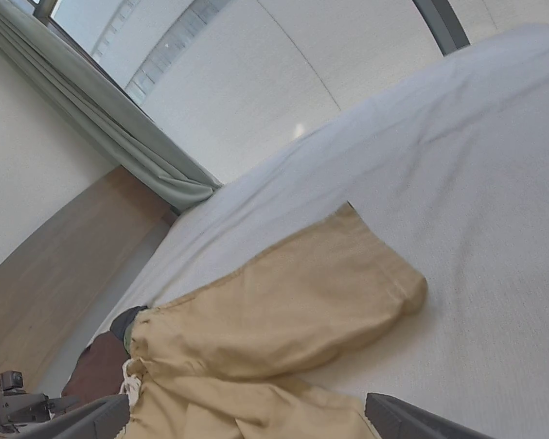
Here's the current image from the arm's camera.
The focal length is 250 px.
In this image, is the spot at pixel (387, 197) over 79 cm away from the camera? Yes or no? Answer: no
is the spot at pixel (34, 282) nearer to camera compared to the spot at pixel (200, 371)
Yes or no? Answer: no
Tell me how far into the scene the spot at pixel (448, 170) sits, measured from the camera. Measure in cm. Round it. Answer: 31 cm
How far away from the viewer does the spot at pixel (415, 242) sit in cm? Round it. Answer: 25 cm
Let me know the depth of the spot at pixel (220, 169). Measure in cm. Round it. Answer: 136 cm
Work out how far the spot at pixel (86, 223) is from the camera's viewpoint. Measure in cm. Round it. Answer: 99 cm
